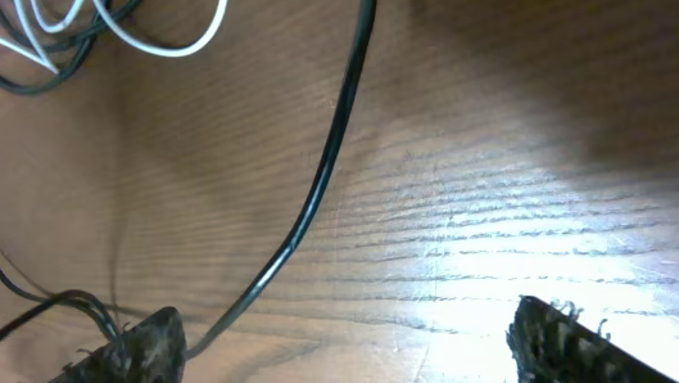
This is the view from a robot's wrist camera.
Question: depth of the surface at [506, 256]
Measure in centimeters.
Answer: 14 centimetres

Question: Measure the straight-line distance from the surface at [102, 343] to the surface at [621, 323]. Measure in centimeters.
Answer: 32 centimetres

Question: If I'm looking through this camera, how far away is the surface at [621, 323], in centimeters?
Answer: 13 centimetres

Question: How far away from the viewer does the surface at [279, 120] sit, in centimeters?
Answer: 17 centimetres

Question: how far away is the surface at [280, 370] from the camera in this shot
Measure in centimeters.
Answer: 21 centimetres

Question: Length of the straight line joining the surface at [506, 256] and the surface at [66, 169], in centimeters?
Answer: 26 centimetres

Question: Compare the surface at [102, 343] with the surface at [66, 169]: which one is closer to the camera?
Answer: the surface at [66, 169]

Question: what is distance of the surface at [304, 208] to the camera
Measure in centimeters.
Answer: 18 centimetres

